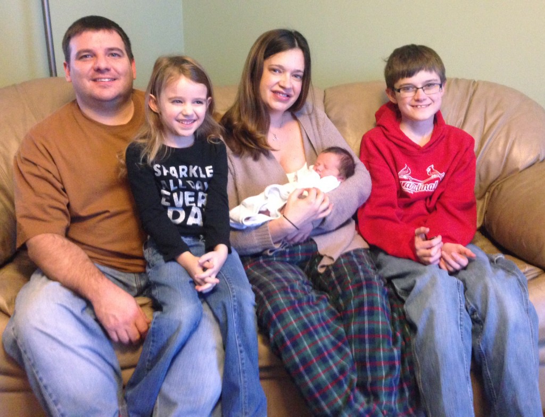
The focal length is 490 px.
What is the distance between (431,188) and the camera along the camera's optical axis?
1.75 m

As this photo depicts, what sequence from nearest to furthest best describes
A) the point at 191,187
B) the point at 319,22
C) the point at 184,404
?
1. the point at 184,404
2. the point at 191,187
3. the point at 319,22

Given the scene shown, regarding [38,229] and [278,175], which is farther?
[278,175]

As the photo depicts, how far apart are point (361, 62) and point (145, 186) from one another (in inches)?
58.2

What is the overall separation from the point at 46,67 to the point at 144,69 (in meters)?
0.60

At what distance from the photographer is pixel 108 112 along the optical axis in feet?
5.22

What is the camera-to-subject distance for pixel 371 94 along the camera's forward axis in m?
2.07

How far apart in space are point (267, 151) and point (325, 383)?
0.80 meters

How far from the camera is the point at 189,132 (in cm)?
144

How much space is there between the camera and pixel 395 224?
65.4 inches

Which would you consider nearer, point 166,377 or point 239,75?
point 166,377

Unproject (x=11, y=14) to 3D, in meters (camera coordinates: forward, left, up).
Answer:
(2.15, 1.15, 0.86)

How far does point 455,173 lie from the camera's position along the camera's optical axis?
175 cm

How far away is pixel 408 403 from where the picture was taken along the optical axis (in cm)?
129

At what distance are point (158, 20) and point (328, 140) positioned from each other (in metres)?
1.59

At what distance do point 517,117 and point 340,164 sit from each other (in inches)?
32.9

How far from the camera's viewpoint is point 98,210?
152 centimetres

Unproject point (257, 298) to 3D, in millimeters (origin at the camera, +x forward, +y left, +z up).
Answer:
(1428, 43, -264)

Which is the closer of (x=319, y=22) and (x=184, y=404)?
(x=184, y=404)

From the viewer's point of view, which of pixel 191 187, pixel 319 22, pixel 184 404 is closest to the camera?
pixel 184 404

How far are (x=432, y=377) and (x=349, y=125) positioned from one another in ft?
3.58

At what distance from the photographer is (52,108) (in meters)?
1.83

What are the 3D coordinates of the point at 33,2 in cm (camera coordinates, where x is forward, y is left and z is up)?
(221, 108, 93)
